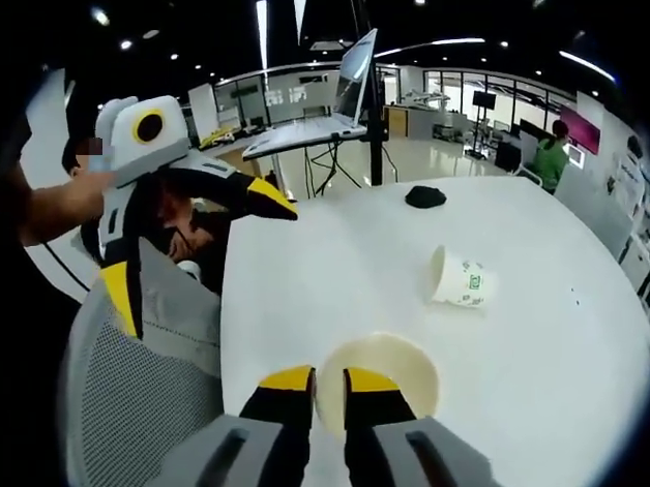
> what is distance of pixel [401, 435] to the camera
Its depth is about 4.2 centimeters.
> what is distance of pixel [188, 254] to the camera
Its depth is about 65.1 centimeters.
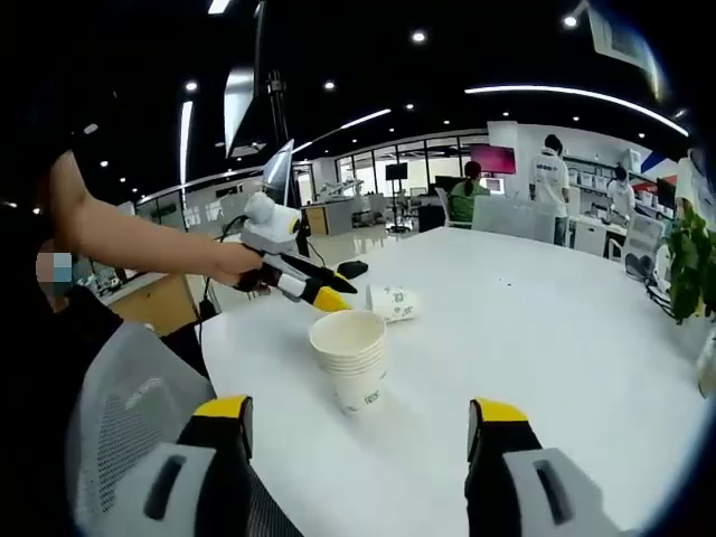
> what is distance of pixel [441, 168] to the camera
Its depth is about 479.3 centimeters.
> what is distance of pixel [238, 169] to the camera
Its depth is about 492.8 centimeters.
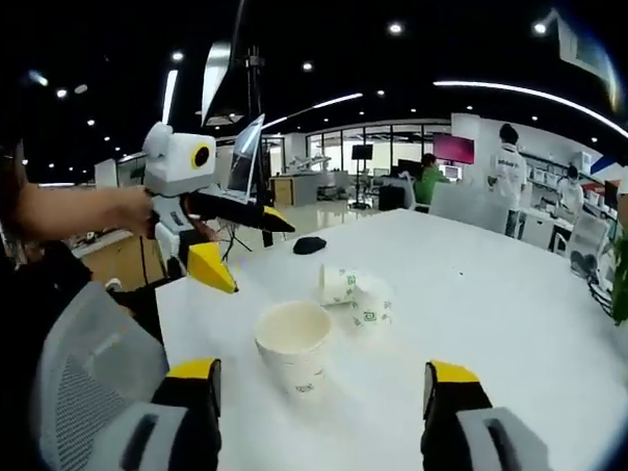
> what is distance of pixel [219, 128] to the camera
Its depth is about 520.8 centimeters.
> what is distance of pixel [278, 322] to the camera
Its depth is about 19.9 centimeters.
